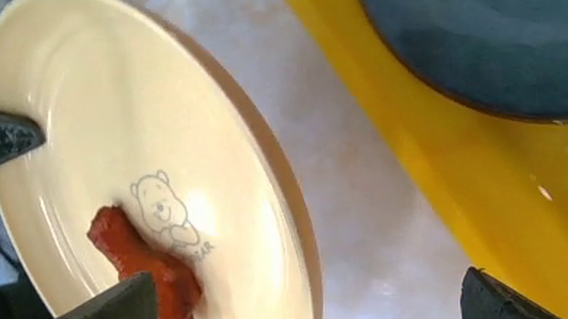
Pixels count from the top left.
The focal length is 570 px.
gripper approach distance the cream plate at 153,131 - 0.090 m
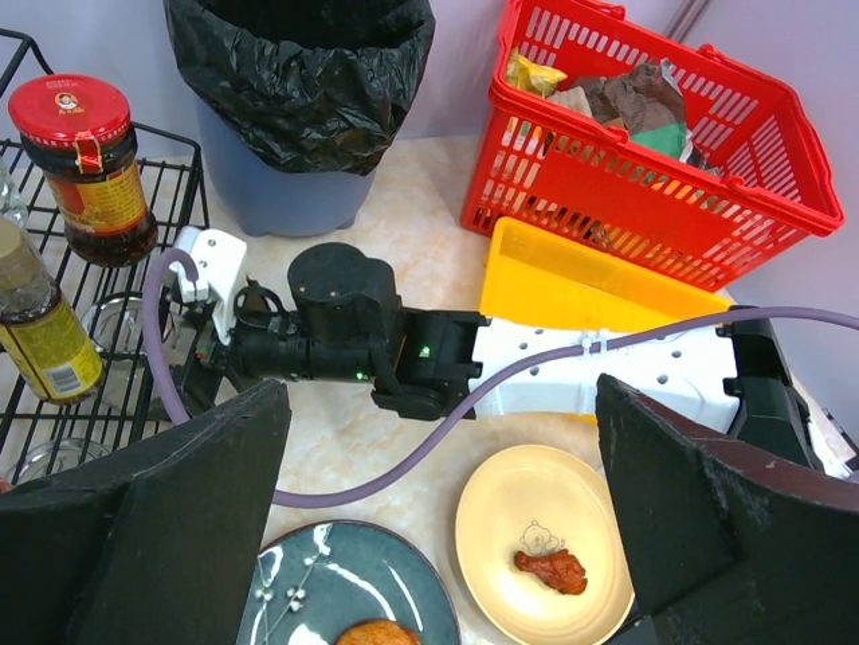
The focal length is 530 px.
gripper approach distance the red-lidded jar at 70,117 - 0.225 m
